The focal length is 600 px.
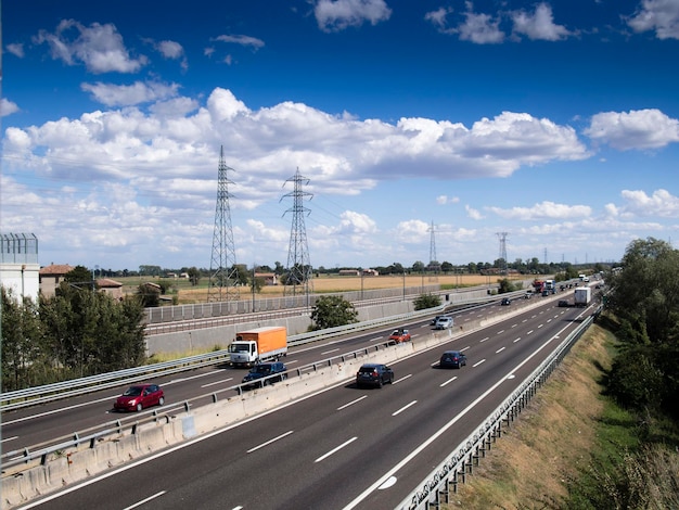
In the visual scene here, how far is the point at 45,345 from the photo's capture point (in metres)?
37.4

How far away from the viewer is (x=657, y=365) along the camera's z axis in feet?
158

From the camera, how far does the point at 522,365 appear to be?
134 ft

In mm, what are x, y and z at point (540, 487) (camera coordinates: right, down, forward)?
(7275, 8413, 21562)

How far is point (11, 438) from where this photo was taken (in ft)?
73.8

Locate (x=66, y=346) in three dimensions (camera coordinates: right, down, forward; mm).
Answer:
(-18942, 6364, 41406)

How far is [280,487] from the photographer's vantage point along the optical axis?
1631 cm

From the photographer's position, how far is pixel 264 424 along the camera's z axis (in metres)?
23.8

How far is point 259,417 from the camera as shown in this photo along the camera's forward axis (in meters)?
25.2

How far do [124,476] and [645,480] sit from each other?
17.3m

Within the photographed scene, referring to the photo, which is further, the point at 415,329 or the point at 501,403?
the point at 415,329

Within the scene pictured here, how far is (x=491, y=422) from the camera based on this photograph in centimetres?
2216

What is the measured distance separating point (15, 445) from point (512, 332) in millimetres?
51829

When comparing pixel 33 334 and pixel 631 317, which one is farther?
pixel 631 317

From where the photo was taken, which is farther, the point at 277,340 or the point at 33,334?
the point at 277,340

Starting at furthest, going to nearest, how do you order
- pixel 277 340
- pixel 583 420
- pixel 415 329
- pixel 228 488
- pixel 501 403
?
pixel 415 329, pixel 277 340, pixel 583 420, pixel 501 403, pixel 228 488

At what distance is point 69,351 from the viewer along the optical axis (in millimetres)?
41469

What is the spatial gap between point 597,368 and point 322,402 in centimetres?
3267

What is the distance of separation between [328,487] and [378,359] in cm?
2412

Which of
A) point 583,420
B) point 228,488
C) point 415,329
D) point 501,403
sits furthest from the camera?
point 415,329

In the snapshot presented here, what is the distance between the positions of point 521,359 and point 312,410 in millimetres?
22373

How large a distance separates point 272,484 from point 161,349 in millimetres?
33271

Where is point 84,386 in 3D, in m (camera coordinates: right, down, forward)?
(-14.71, 7.59, 34.34)
